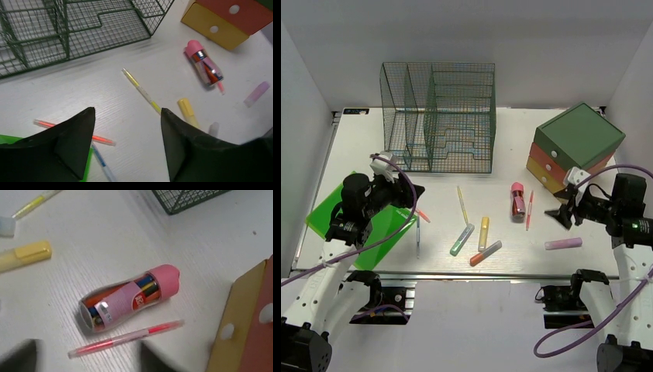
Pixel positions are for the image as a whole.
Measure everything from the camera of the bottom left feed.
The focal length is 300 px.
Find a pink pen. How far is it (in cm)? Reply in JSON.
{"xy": [126, 338], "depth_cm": 37.1}
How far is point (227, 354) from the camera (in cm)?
33.7
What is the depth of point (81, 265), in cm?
39.5
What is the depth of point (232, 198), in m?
0.46
